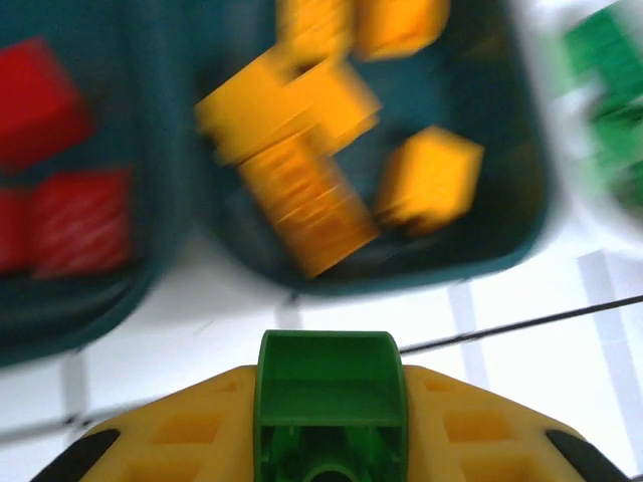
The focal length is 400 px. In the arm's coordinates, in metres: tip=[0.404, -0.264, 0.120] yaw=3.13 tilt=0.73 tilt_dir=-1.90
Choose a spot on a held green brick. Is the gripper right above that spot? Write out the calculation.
Held green brick: pixel (327, 383)
Spot straight below the gripper: (325, 387)
Offset right in the picture ≈ -0.001 m
Offset up in the picture ≈ 0.001 m
Picture right, in the arm's axes = (cos(yaw), sin(yaw)) = (cos(3.13), sin(3.13)) = (-1.000, 0.012)
Picture up, in the arm's axes = (-sin(yaw), cos(yaw)) = (-0.012, -1.000)
Move = offset right × picture right + offset up × picture up = -0.001 × (-1.000, 0.012) + 0.001 × (-0.012, -1.000) = (0.001, -0.001) m
New position = tip + move = (0.404, -0.264) + (0.001, -0.001) = (0.405, -0.265) m
Distance to move = √(0.001² + (-0.001)²) = 0.001 m
Lined up (within 0.02 m)? 0.001 < 0.02, so yes
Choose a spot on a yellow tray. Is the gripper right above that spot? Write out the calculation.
Yellow tray: pixel (523, 212)
Spot straight below the gripper: (325, 387)
Offset right in the picture ≈ 0.111 m
Offset up in the picture ≈ 0.067 m
Picture right, in the arm's axes = (cos(yaw), sin(yaw)) = (cos(3.13), sin(3.13)) = (-1.000, 0.012)
Picture up, in the arm's axes = (-sin(yaw), cos(yaw)) = (-0.012, -1.000)
Move = offset right × picture right + offset up × picture up = 0.111 × (-1.000, 0.012) + 0.067 × (-0.012, -1.000) = (-0.112, -0.066) m
New position = tip + move = (0.404, -0.264) + (-0.112, -0.066) = (0.292, -0.330) m
Distance to move = √((-0.112)² + (-0.066)²) = 0.130 m
Lined up (within 0.02 m)? 0.130 ≥ 0.02, so no
